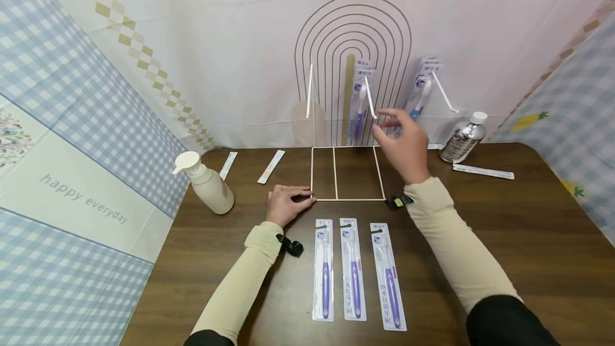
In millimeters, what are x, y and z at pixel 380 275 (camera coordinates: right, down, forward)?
(158, 236, 481)

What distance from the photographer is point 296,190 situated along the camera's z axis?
0.584 m

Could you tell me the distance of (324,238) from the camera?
53.7 cm

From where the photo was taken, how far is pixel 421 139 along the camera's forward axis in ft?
1.311

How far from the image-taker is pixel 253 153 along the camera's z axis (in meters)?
0.739

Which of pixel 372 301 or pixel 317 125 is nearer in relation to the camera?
pixel 372 301

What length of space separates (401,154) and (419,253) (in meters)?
0.261

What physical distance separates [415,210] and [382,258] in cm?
17.5

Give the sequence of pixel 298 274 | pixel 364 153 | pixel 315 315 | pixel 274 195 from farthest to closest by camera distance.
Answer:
1. pixel 364 153
2. pixel 274 195
3. pixel 298 274
4. pixel 315 315

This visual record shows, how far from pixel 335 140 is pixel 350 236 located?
32.4 cm

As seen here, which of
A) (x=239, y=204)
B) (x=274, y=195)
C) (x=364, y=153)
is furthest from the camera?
(x=364, y=153)

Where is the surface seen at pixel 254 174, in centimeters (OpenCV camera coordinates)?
(-15.2, 0.5, 67.7)

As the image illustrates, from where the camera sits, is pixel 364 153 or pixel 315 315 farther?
pixel 364 153

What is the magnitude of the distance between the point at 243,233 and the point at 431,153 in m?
0.574

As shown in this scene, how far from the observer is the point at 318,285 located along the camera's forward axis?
1.567 feet

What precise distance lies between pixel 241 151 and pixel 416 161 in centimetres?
54.1

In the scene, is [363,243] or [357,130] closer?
[363,243]

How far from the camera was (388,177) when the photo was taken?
0.635m

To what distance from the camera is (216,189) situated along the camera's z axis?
53.1cm

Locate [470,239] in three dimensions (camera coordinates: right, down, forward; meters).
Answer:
(0.248, 0.110, 0.344)

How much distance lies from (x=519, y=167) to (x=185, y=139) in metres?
0.924

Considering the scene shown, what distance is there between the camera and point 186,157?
46.2cm

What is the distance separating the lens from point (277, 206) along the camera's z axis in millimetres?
543
